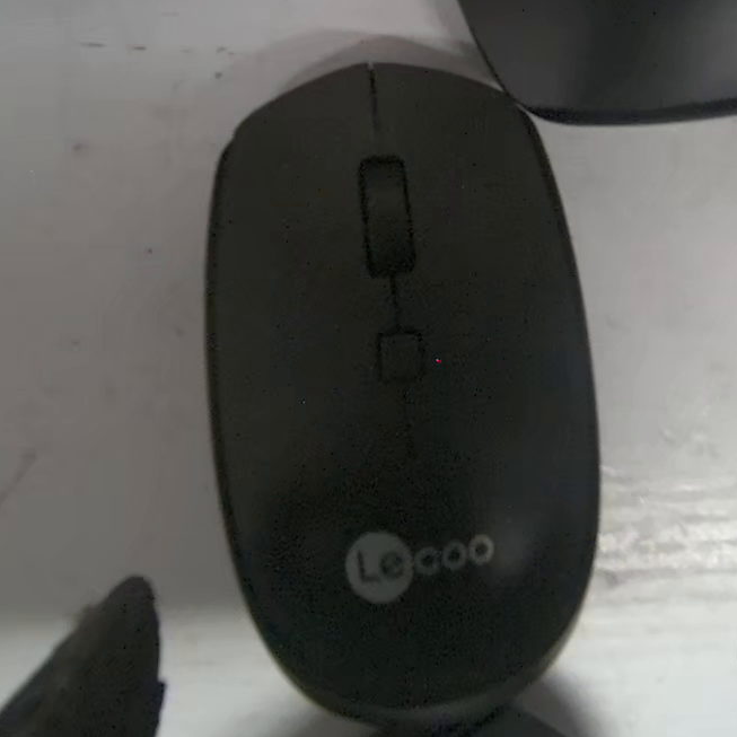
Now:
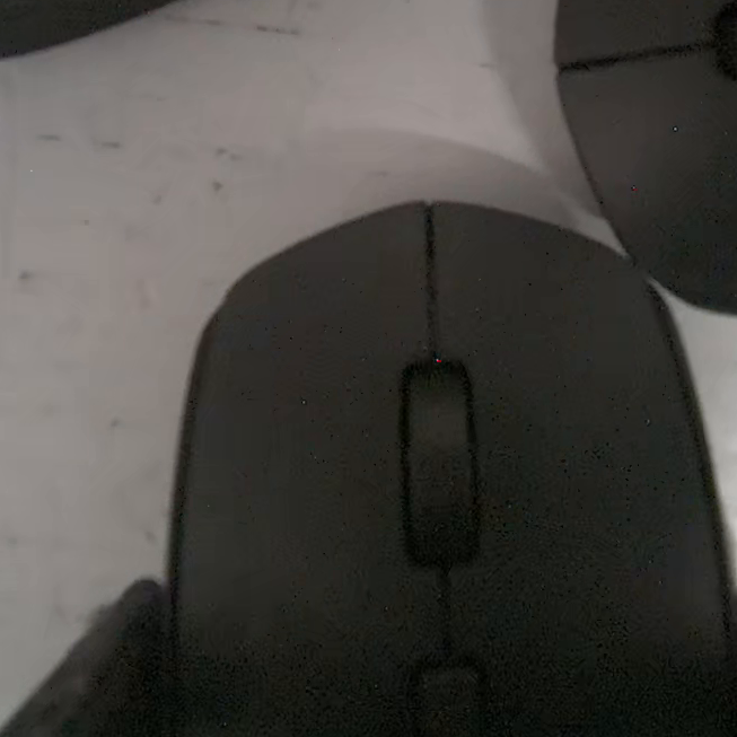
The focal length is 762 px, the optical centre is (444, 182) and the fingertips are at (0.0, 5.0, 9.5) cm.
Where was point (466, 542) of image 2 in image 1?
[407, 261]
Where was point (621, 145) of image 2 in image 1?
[495, 12]
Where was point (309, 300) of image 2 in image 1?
[291, 128]
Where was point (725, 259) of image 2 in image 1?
[564, 81]
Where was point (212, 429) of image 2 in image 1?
[231, 208]
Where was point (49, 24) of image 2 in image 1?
out of view
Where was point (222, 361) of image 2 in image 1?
[234, 173]
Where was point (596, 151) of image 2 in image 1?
[480, 21]
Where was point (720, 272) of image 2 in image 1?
[563, 91]
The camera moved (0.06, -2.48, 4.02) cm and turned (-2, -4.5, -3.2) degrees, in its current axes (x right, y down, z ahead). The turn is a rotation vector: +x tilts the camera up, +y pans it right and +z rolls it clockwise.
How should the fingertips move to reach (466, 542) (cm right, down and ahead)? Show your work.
Same point in image 1: (407, 261)
Lens distortion: small
Corrected for the turn = (407, 261) rotated by (2, 4.5, 3.2) degrees = (463, 234)
Parallax in y = 234 - 542 = -308 px
Pixels from centre = 234 - 182 = 52 px
Depth = (focal length × move down - pixels from centre × move ahead) / parallax = (762 × (-2.48) - 52 × 4.02) / (-308) = (-1889.76 - 209.04) / (-308) = -2098.8 / (-308) = 6.8 cm
Right of the camera ≈ 0.2 cm
Down from the camera ≈ 3.0 cm
From the fingertips = (right, down, depth) - fingertips = (0.2, 3.0, 6.8) - (0.0, 5.0, 9.5) = (0.2, -2.0, -2.7) cm
Would closing now pinch that exact spot? no
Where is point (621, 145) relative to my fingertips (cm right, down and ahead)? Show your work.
Same point in image 1: (495, 12)
Lens distortion: small, but non-square pixels can throw off triangulation
Estimated depth ≈ 8.0 cm
Right of the camera = (x - centre x) × depth / focal length = (621 - 444) × 8.0 / 762 = 1.9 cm
Down from the camera = (y - centre y) × depth / focal length = (145 - 182) × 8.0 / 762 = -0.4 cm
From the fingertips = (right, down, depth) - fingertips = (1.9, -0.4, 8.0) - (0.0, 5.0, 9.5) = (1.9, -5.4, -1.5) cm
Would closing now pinch that exact spot? no
